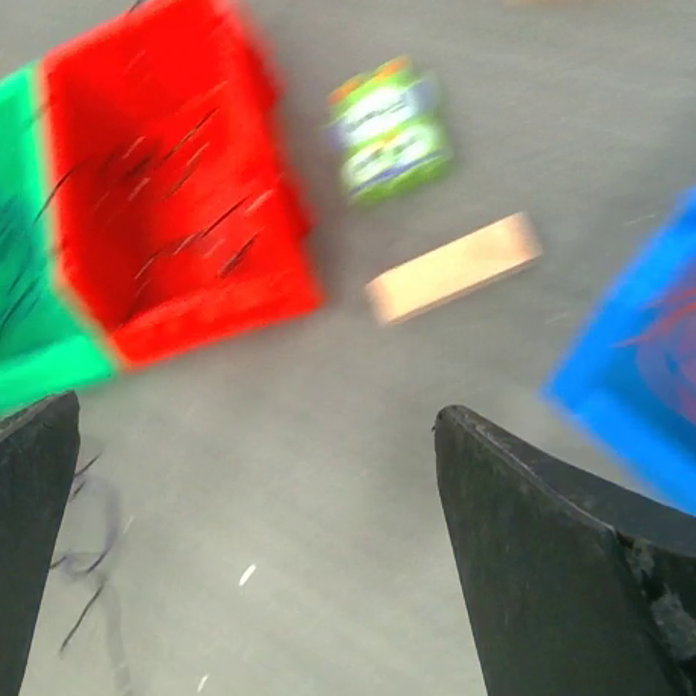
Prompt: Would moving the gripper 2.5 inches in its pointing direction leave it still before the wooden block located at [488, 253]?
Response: Yep.

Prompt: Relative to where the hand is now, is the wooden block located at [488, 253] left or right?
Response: right

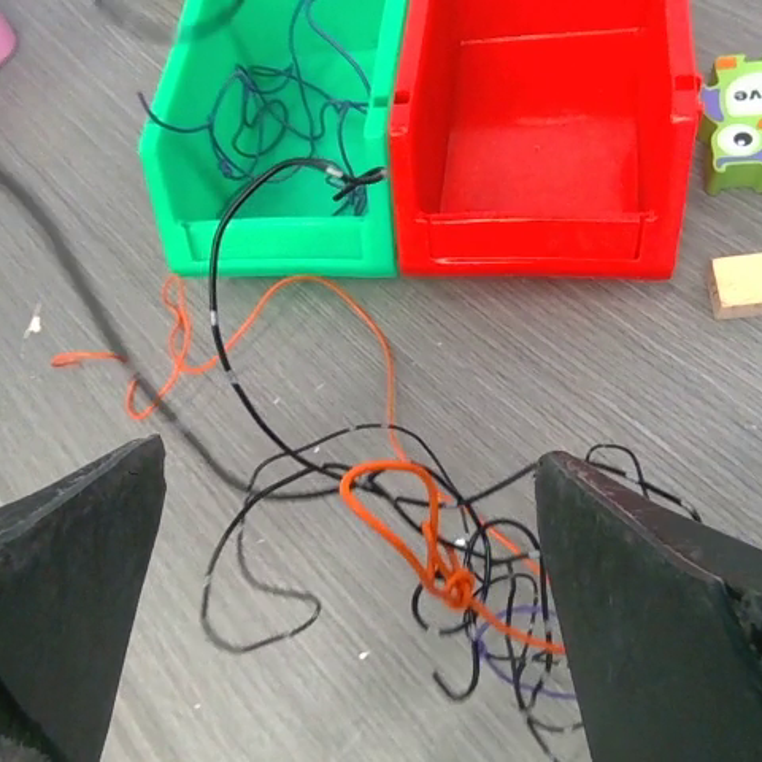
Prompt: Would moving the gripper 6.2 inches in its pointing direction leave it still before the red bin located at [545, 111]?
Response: Yep.

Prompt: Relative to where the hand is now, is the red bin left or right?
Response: right

